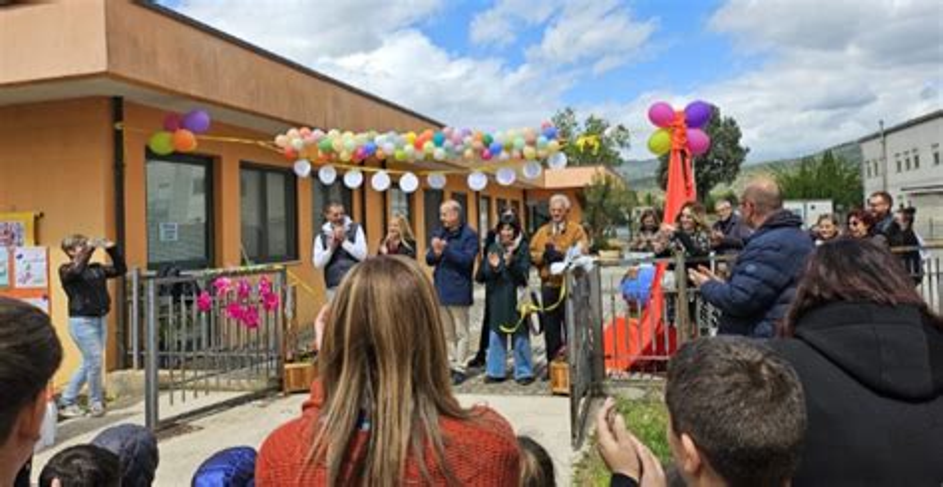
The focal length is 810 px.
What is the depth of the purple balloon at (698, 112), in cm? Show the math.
Edge pixels: (684, 113), (714, 113)
Real size ≈ 29.7 cm
Apparent size = 714 − 684 = 30 px
Depth = focal length × real size / apparent size = 810 × 29.7 / 30 = 801.9 cm
